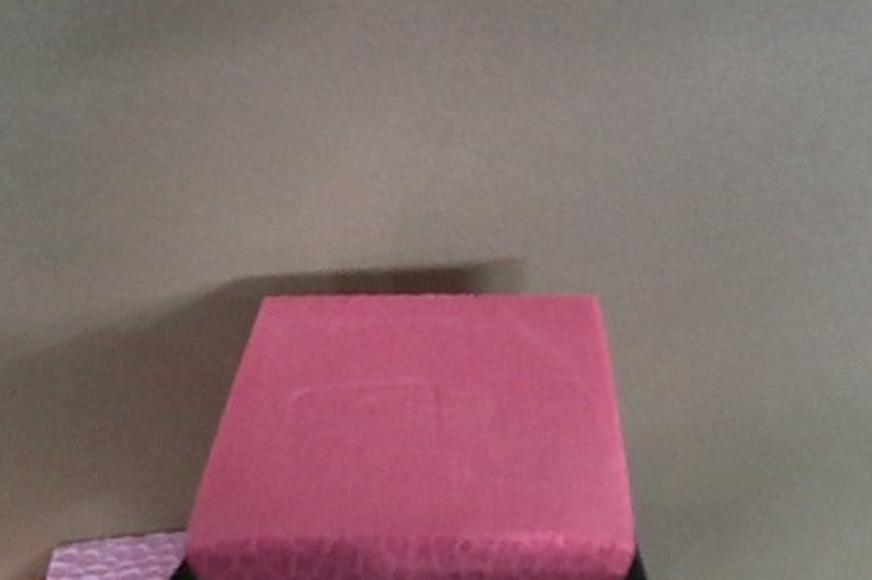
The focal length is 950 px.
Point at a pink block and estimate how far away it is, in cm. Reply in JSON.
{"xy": [411, 532], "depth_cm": 12.3}
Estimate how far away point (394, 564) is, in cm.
12.3
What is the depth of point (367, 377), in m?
0.151
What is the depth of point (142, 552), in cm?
20.3
